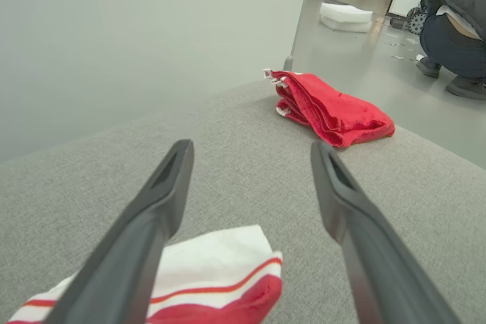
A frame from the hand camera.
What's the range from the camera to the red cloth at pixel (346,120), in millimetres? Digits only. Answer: 406
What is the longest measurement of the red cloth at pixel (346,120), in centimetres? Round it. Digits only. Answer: 17
